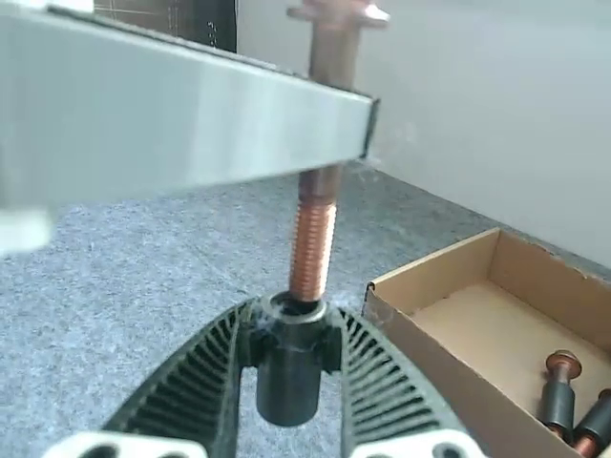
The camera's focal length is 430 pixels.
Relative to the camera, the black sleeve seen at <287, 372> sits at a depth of 11.1 centimeters.
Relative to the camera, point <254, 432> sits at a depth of 24.0 centimeters.
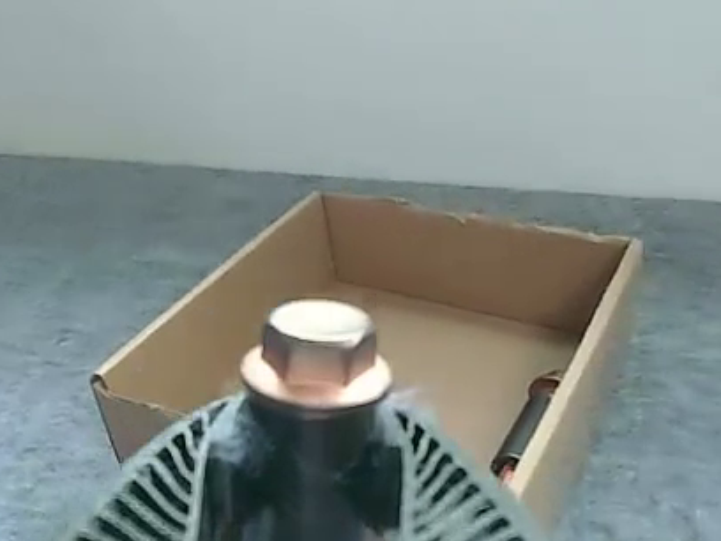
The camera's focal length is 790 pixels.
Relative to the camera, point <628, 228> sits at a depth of 42.1 centimeters.
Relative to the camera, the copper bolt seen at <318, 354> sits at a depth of 10.4 centimeters.
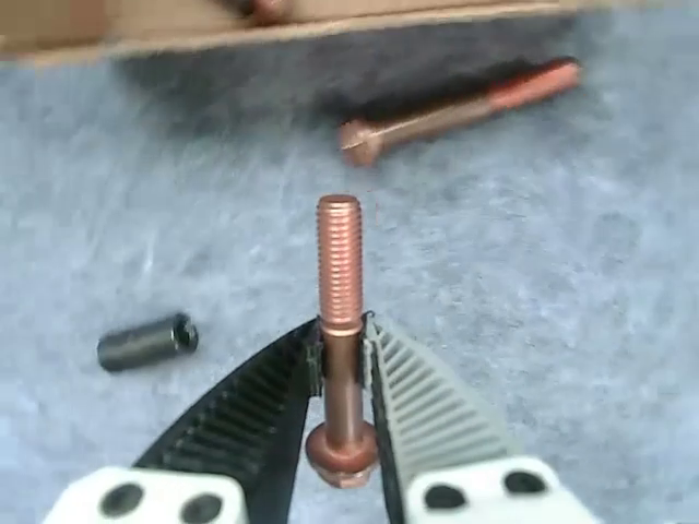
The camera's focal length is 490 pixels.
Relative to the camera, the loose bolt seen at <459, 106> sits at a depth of 16.2 centimeters.
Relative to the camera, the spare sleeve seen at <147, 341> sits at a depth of 19.0 centimeters.
